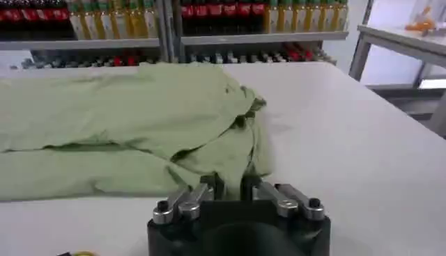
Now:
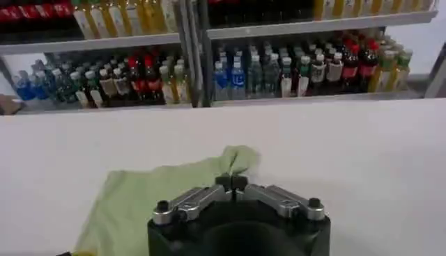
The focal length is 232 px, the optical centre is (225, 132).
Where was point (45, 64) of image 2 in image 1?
[34, 61]
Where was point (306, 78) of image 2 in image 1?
hidden
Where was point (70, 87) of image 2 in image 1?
hidden
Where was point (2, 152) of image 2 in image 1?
[54, 81]
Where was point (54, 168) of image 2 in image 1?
[90, 85]
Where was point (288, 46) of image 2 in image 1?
[247, 54]
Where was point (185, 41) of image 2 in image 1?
[163, 45]
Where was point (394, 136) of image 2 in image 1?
[275, 74]
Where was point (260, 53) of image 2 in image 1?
[223, 58]
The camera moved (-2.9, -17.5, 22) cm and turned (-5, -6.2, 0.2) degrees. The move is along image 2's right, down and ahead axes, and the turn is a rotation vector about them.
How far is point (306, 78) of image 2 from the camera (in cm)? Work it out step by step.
Match in image 1: hidden, so can't triangulate
Estimated depth: about 102.6 cm
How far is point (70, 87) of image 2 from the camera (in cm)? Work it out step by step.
Match in image 1: hidden, so can't triangulate
Estimated depth: about 110.3 cm
